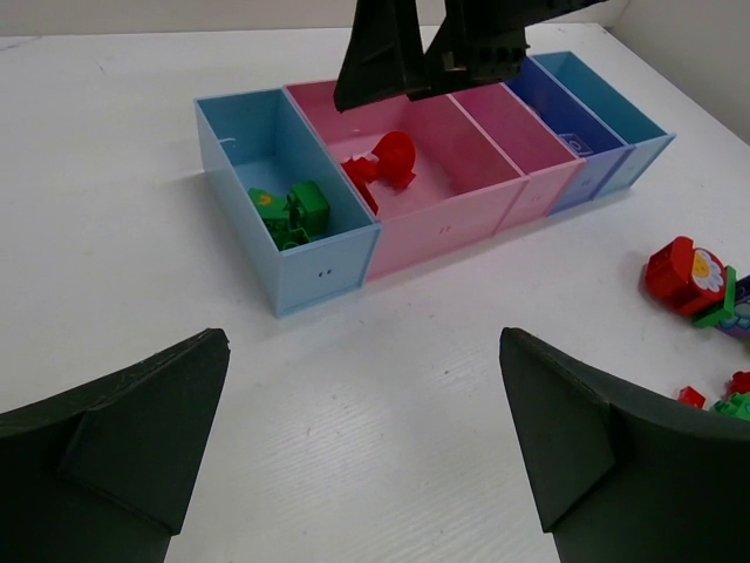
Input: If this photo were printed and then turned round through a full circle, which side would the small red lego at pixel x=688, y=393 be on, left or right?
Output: right
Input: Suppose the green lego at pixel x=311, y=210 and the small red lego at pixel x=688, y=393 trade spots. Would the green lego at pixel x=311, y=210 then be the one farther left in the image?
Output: no
